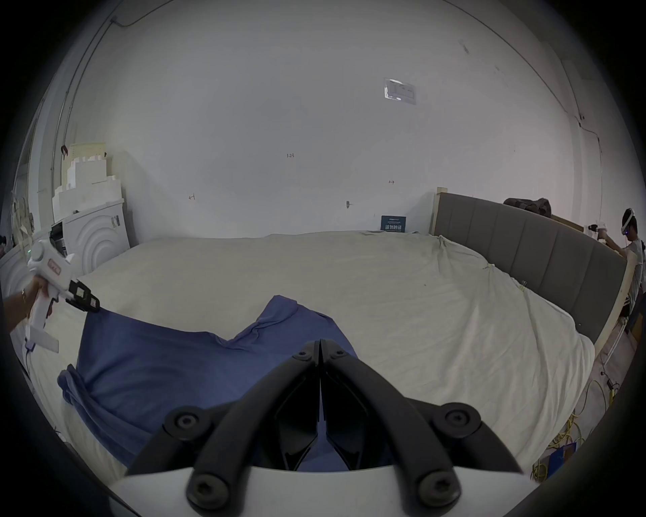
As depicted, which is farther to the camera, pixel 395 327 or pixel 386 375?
pixel 395 327

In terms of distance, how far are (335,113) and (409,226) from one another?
84.3cm

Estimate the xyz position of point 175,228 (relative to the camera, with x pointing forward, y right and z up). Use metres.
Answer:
(1.031, -1.000, 0.206)

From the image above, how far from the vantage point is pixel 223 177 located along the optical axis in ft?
3.16

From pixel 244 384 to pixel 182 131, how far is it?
137.1 cm

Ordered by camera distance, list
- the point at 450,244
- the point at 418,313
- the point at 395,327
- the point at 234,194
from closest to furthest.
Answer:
the point at 395,327
the point at 418,313
the point at 450,244
the point at 234,194

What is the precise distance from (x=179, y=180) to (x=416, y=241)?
1.46 meters

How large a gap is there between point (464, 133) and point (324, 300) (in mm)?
1508

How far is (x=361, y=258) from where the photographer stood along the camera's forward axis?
73.5cm

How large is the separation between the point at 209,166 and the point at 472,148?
71.27 inches

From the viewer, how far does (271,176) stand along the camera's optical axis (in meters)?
0.99

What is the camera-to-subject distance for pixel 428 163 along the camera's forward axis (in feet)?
3.36

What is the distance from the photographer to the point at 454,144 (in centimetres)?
97.3

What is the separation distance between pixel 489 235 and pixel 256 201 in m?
1.21

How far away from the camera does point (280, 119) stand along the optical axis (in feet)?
2.87

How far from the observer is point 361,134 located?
942 millimetres

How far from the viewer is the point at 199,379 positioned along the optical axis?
0.24 metres

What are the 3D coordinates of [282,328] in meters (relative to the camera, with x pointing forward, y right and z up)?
(0.362, -0.081, -0.139)

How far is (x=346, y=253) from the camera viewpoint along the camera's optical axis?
0.78 m

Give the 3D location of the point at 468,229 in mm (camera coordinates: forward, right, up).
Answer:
(775, 726, 148)

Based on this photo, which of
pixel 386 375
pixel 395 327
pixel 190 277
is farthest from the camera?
pixel 190 277

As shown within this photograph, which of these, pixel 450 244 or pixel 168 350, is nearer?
pixel 168 350

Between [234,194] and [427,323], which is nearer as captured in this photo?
[427,323]
